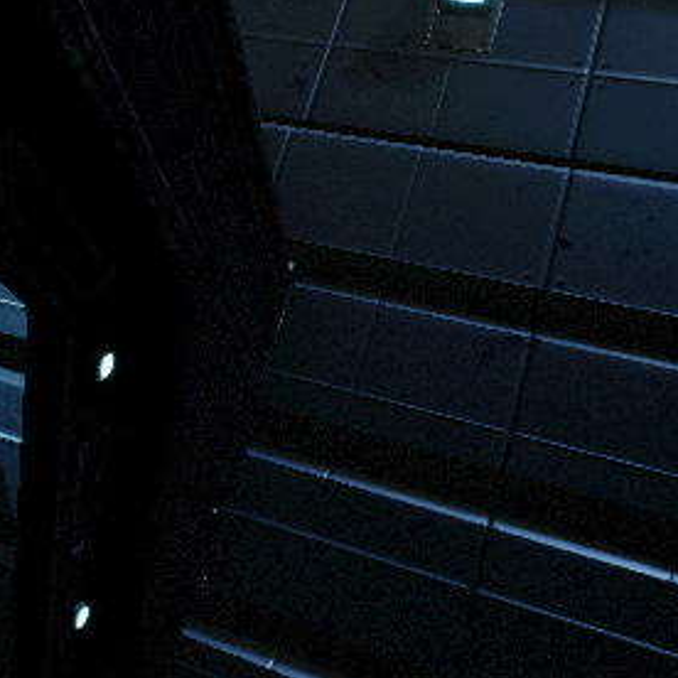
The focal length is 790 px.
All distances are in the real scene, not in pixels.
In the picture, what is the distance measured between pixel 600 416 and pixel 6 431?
300 cm

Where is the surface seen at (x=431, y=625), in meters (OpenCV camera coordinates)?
(0.37, 1.29, 3.67)

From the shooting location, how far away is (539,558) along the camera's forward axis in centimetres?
376

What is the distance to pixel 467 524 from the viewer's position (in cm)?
382

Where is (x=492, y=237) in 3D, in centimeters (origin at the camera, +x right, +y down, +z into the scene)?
(74, -52, 433)

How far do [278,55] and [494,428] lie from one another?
276 cm

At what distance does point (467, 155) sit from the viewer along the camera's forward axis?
4.55 metres

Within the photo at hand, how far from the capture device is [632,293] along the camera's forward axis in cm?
419

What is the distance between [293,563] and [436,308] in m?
1.51

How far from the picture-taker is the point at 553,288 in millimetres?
4217

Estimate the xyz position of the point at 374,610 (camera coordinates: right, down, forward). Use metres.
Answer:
(0.13, 1.25, 3.69)

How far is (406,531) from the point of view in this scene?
3.81m

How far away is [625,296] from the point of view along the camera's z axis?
4.19 meters

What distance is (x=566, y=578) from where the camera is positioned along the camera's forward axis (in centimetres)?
373

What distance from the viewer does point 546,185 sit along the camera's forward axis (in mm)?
4424
